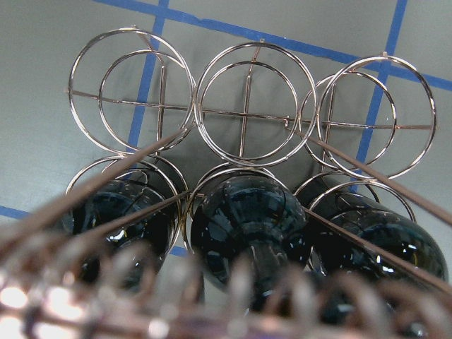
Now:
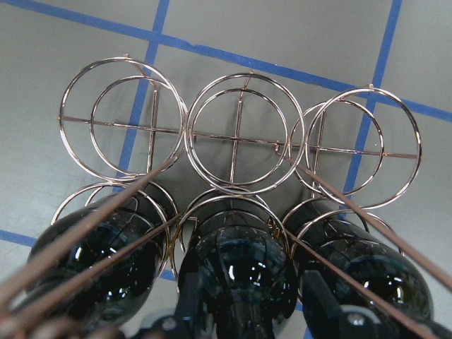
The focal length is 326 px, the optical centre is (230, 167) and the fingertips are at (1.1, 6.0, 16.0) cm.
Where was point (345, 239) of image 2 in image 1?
[357, 210]
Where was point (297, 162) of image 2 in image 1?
[309, 133]
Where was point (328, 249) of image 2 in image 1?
[340, 220]
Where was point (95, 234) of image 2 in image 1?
[107, 205]
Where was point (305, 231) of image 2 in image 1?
[317, 203]
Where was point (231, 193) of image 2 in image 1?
[241, 165]
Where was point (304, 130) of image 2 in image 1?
[315, 100]
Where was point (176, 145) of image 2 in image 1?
[186, 118]
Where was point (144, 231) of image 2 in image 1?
[156, 202]
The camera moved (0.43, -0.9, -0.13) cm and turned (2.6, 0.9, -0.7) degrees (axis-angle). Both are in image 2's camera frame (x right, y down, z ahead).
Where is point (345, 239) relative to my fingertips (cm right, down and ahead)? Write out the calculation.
Match in image 1: (357, 210)
Lens distortion: small
With the camera's turn undone = (357, 210) rotated by (-2.6, -0.9, 0.7) degrees = (351, 226)
Parallax in y = 226 - 239 = -13 px
Pixels from centre = 226 - 167 = 59 px
Depth = (focal length · move down - pixels from centre · move ahead) / parallax = (326 · (-0.9) - 59 · (-0.13)) / (-13) = (-293.4 - (-7.67)) / (-13) = -285.73 / (-13) = 22.0 cm
Right of the camera = (x - centre x) · depth / focal length = (345 - 230) · 22.0 / 326 = 7.8 cm
Down from the camera = (y - centre y) · depth / focal length = (239 - 167) · 22.0 / 326 = 4.9 cm
Offset = (right, down, depth) - fingertips = (7.8, 4.9, 22.0) - (1.1, 6.0, 16.0) = (6.7, -1.1, 6.0) cm
Would the fingertips close on that exact spot? no
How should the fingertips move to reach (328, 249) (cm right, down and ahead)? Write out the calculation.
Match in image 1: (340, 220)
Lens distortion: small
With the camera's turn undone = (340, 220) rotated by (-2.6, -0.9, 0.7) degrees = (334, 236)
Parallax in y = 236 - 249 = -13 px
Pixels from centre = 236 - 167 = 69 px
Depth = (focal length · move down - pixels from centre · move ahead) / parallax = (326 · (-0.9) - 69 · (-0.13)) / (-13) = (-293.4 - (-8.97)) / (-13) = -284.43 / (-13) = 21.9 cm
Right of the camera = (x - centre x) · depth / focal length = (328 - 230) · 21.9 / 326 = 6.6 cm
Down from the camera = (y - centre y) · depth / focal length = (249 - 167) · 21.9 / 326 = 5.5 cm
Offset = (right, down, depth) - fingertips = (6.6, 5.5, 21.9) - (1.1, 6.0, 16.0) = (5.5, -0.5, 5.9) cm
Would the fingertips close on that exact spot? no
